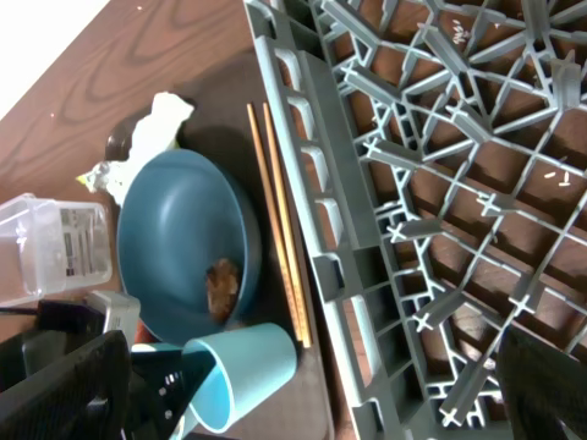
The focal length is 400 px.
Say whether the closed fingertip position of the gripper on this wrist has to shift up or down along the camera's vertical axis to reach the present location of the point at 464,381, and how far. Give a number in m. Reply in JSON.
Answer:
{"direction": "down", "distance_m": 0.074}

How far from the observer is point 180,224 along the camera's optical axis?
47.6 centimetres

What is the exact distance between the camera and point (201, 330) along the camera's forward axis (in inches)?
17.11

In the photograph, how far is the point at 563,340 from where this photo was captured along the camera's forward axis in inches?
10.03

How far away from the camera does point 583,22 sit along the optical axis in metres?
0.238

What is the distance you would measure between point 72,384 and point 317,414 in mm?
336

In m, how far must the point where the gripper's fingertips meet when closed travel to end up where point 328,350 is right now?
0.287

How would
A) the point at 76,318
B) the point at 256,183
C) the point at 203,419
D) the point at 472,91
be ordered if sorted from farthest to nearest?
the point at 256,183 > the point at 203,419 > the point at 76,318 > the point at 472,91

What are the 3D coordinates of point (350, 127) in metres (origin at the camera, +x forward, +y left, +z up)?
(0.332, -0.048, 0.078)

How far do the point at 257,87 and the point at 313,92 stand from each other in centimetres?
12.3

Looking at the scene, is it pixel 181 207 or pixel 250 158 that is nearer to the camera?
pixel 250 158

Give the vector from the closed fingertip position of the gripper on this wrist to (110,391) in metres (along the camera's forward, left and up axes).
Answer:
(0.002, 0.049, -0.007)

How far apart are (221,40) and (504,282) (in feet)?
1.224

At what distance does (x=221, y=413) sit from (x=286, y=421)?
83 mm

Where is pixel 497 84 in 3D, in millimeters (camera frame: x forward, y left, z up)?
(267, -142, 94)

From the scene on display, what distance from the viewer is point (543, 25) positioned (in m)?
0.243

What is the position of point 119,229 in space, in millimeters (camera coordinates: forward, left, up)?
(464, 198, -10)

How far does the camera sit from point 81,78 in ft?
2.024

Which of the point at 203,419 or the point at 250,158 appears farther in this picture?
the point at 250,158

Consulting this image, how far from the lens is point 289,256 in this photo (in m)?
0.384

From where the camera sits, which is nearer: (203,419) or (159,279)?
(203,419)

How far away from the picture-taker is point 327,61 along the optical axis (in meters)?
0.340

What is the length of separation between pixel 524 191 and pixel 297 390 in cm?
27.1

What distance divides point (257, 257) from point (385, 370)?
16.1cm

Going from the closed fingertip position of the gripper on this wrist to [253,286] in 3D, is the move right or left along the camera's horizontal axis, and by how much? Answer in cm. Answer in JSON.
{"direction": "left", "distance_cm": 4.3}

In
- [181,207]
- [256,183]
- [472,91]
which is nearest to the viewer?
[472,91]

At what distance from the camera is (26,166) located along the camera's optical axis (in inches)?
28.76
